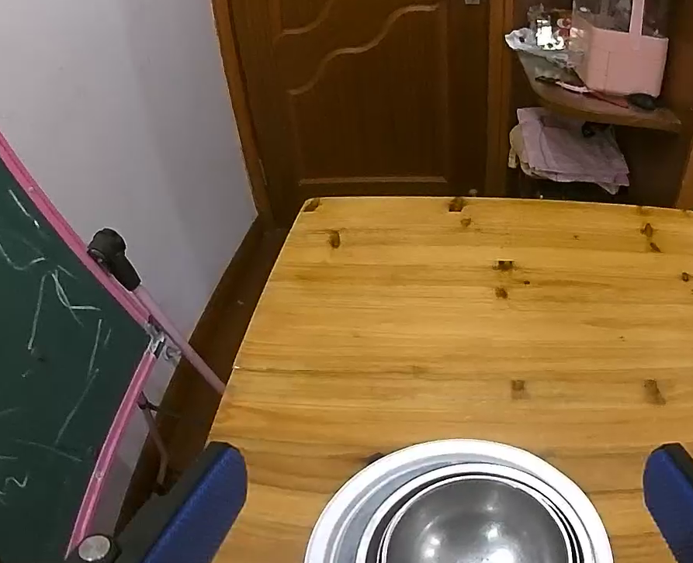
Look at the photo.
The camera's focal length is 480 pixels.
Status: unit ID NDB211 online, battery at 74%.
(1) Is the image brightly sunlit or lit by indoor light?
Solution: Indoor light
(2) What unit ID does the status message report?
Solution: The unit ID is NDB211.
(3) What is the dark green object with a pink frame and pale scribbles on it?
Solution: It is a chalkboard.
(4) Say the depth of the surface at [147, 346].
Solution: 0.713 m
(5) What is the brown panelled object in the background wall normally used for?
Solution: Entering or leaving a room
